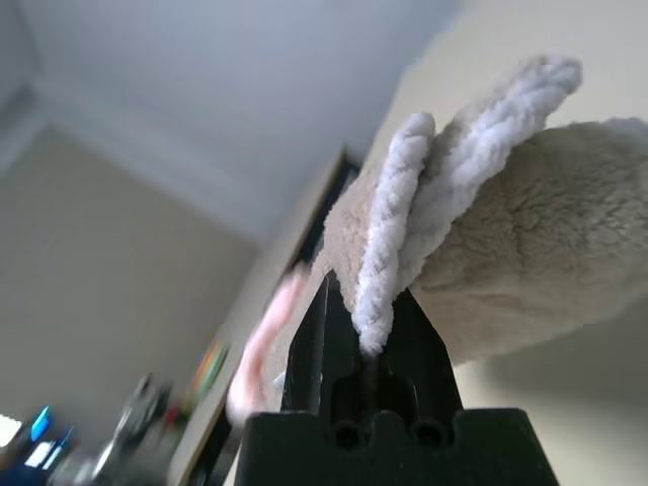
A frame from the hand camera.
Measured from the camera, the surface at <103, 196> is 245 cm away.
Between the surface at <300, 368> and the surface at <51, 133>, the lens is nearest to the surface at <300, 368>.
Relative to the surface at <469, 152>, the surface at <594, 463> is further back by 8 cm.
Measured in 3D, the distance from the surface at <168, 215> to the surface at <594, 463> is 263 cm.
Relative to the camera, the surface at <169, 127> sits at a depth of 217 cm.
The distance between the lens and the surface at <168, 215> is 255 cm.
